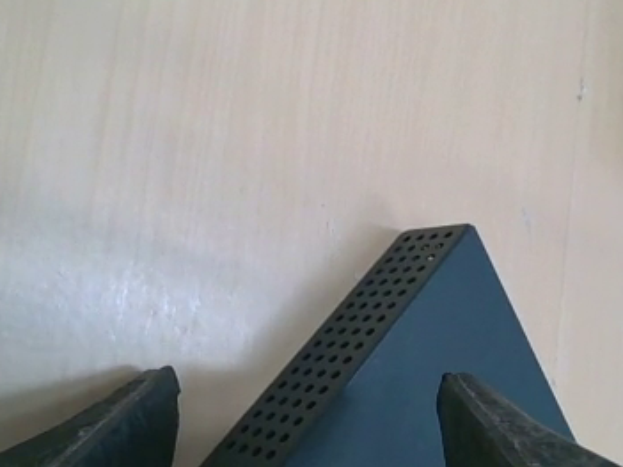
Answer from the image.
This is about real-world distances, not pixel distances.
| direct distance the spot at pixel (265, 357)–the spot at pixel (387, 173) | 6.8 centimetres |
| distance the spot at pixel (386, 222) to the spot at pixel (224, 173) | 5.6 centimetres |
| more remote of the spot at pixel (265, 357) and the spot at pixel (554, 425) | the spot at pixel (554, 425) |
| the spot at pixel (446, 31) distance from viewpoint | 22.7 centimetres |
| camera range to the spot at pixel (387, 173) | 20.4 centimetres |
